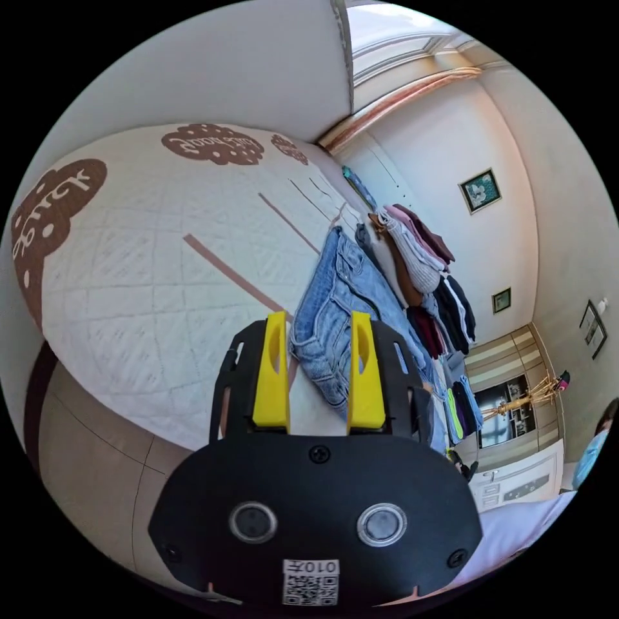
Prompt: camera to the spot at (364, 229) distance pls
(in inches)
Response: 32 inches.

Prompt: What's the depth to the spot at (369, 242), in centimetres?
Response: 72 centimetres.

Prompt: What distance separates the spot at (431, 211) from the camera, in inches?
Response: 84 inches.

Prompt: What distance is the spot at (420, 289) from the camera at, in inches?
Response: 30 inches.

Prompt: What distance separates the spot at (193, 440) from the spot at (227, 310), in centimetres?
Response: 15 centimetres.

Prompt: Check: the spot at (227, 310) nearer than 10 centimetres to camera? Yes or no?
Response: No.

